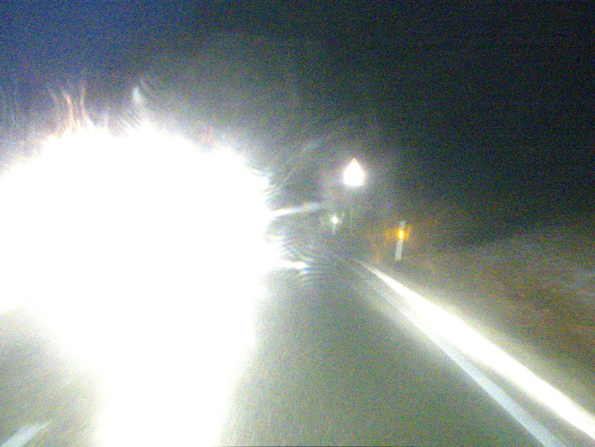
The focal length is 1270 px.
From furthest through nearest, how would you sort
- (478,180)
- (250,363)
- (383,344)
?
(478,180) > (383,344) > (250,363)

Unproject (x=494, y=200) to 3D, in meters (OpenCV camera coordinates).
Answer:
(7.97, -0.90, 51.43)

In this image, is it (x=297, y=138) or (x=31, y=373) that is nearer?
(x=31, y=373)

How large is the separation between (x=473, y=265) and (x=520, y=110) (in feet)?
85.2

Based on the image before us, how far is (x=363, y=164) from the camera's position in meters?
53.2

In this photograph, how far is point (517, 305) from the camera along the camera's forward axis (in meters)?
17.0

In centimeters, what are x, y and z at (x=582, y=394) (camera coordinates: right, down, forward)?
(213, 127, 948)

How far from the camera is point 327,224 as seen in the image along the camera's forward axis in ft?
174

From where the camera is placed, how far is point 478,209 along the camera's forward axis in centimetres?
5137

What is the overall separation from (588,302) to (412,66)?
126ft

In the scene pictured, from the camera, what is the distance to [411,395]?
10546 millimetres

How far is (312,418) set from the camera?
9301 mm

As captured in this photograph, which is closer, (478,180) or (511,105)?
(511,105)

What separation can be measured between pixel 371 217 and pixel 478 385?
139 ft

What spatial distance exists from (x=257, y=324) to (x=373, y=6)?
2032 cm

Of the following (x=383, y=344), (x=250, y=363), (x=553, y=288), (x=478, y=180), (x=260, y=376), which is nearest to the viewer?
(x=260, y=376)

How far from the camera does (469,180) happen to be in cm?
5299

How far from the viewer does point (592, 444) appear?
8.21 meters

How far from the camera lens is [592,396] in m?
9.41

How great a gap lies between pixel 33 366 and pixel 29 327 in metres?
3.85

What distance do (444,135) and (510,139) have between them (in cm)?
298

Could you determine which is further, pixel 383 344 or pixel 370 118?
pixel 370 118

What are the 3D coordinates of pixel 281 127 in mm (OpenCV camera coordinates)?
(-652, -3963, 53073)
